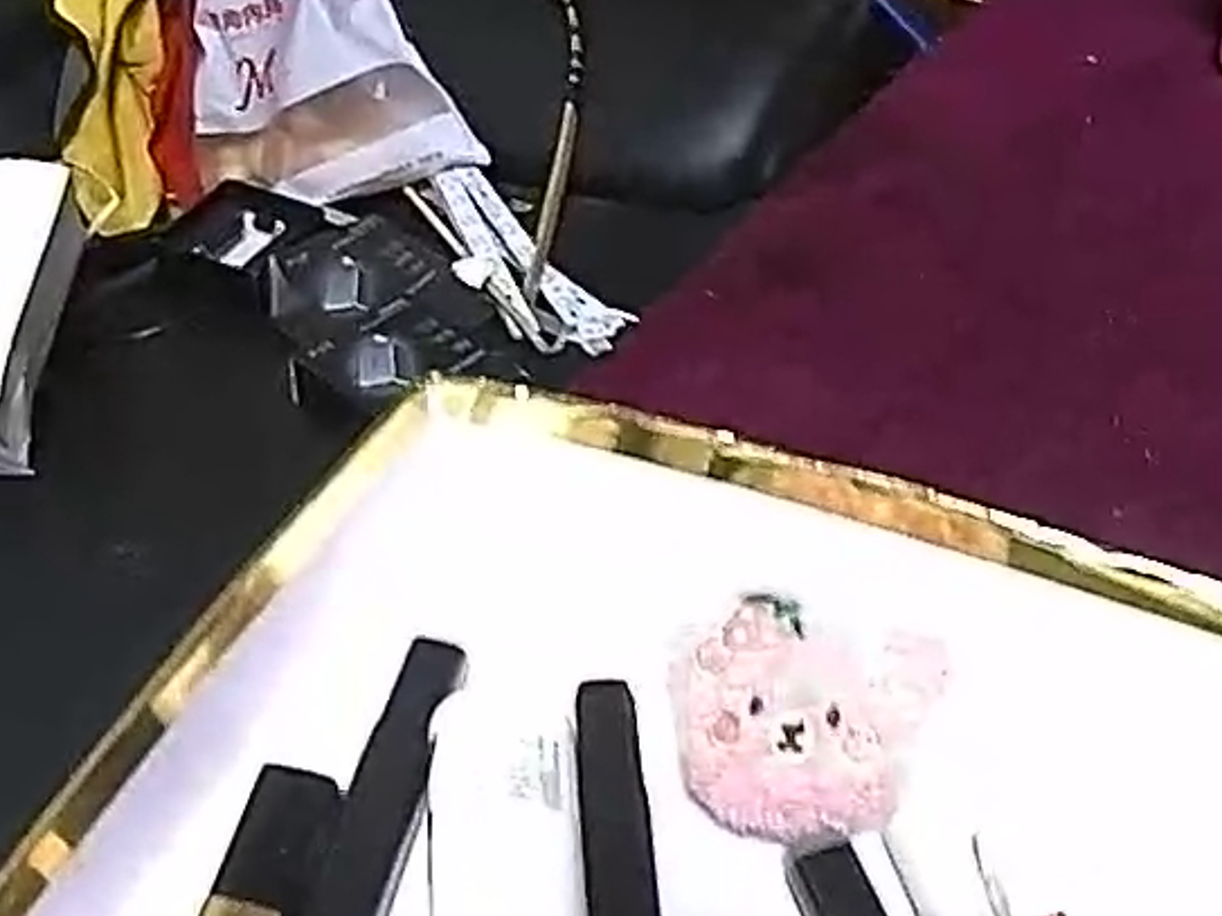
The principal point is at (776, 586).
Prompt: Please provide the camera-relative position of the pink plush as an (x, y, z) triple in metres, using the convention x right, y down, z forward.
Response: (0.005, 0.028, 0.273)

